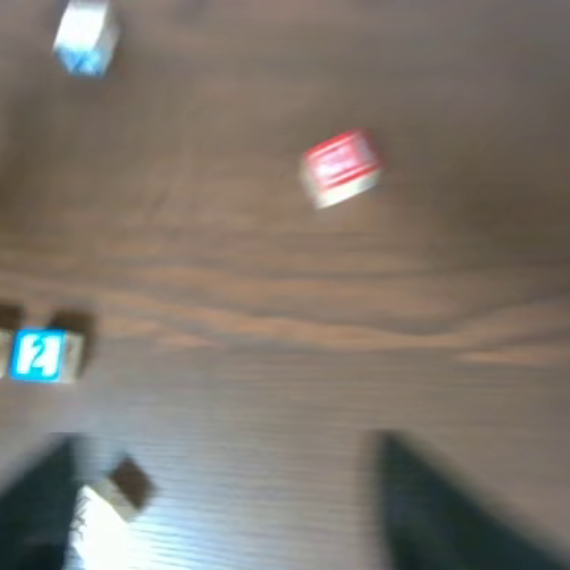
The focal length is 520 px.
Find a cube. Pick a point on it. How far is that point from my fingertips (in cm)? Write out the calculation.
Where the fingertips would meet: pixel (220, 471), depth ≈ 9.5 cm
Cube: pixel (341, 168), depth ≈ 31.0 cm
Ahead = object depth - fingertip depth = 31.0 - 9.5 = 21.5 cm
Right of the fingertips ≈ 7.2 cm
Down from the fingertips ≈ -10.4 cm
Straight-line distance = √(ahead² + right² + down²) = √(21.5² + 7.2² + (-10.4)²) = 24.9 cm
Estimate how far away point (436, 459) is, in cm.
29.7
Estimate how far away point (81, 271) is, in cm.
34.8
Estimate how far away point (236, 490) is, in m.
0.31
